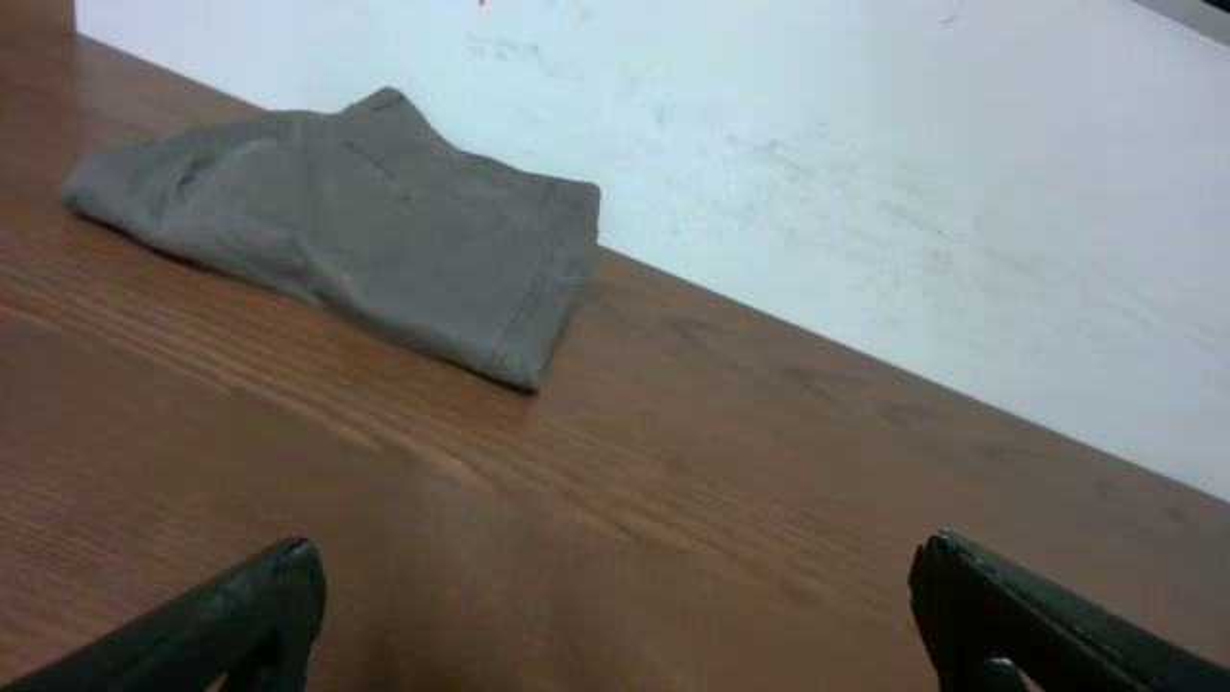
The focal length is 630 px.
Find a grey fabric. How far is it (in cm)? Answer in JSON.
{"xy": [335, 208], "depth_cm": 41.3}
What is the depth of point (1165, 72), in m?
0.485
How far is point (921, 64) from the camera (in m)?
0.498
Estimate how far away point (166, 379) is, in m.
0.294
